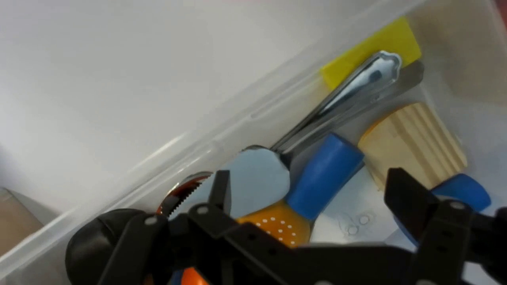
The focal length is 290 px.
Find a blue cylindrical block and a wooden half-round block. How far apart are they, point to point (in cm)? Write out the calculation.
Blue cylindrical block: pixel (325, 176), depth ≈ 21.4 cm
Wooden half-round block: pixel (414, 142), depth ≈ 22.3 cm
Difference across the image ≈ 7.5 cm
Depth difference = 22.3 - 21.4 = 0.9 cm
Straight-line distance = √(difference across the image² + depth difference²) = √(7.5² + 0.9²) = 7.6 cm
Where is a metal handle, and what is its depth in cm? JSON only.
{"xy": [358, 85], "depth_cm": 20.1}
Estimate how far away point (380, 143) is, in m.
0.22
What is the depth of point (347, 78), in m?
0.20
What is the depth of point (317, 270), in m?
0.07
